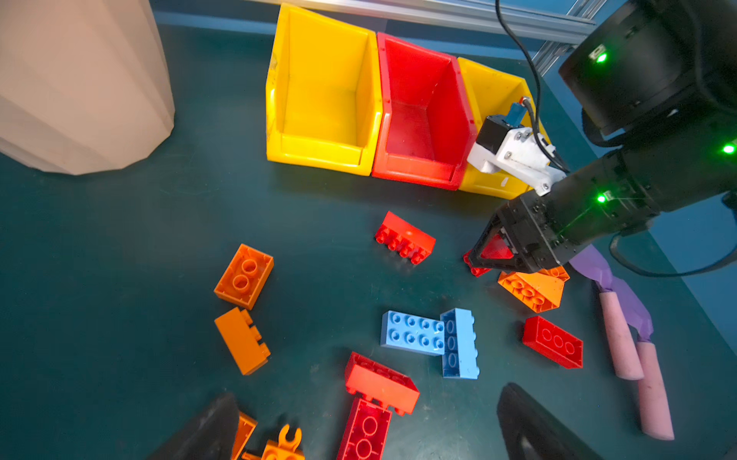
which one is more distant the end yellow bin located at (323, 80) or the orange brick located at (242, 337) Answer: The end yellow bin.
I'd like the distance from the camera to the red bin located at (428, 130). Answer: 16 inches.
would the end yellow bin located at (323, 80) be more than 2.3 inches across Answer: Yes.
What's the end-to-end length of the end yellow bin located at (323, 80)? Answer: 7 inches.
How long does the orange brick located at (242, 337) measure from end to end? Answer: 2 inches.
